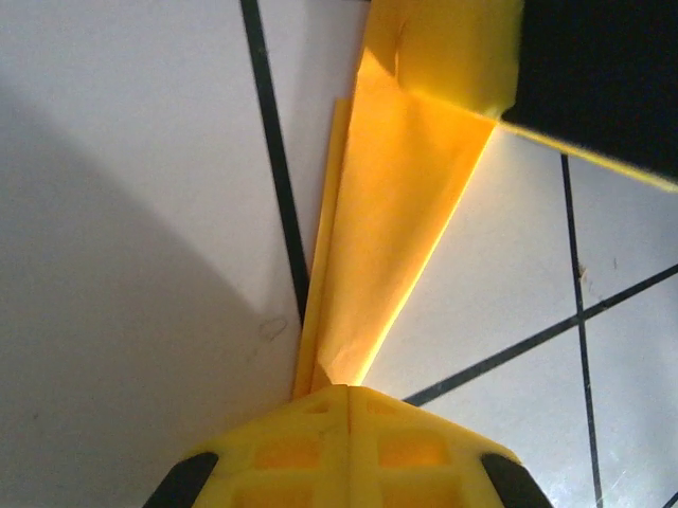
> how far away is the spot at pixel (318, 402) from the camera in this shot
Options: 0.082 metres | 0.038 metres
0.082 metres
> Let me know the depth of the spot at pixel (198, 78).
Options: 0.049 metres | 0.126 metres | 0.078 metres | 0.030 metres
0.078 metres
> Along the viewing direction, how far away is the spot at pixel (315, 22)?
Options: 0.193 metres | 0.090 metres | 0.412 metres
0.090 metres
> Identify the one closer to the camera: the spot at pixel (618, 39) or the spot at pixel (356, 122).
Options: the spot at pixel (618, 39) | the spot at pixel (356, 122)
the spot at pixel (618, 39)
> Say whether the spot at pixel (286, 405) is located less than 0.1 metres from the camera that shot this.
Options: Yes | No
Yes
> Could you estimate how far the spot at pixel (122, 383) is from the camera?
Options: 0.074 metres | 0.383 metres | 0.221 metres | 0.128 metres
0.074 metres
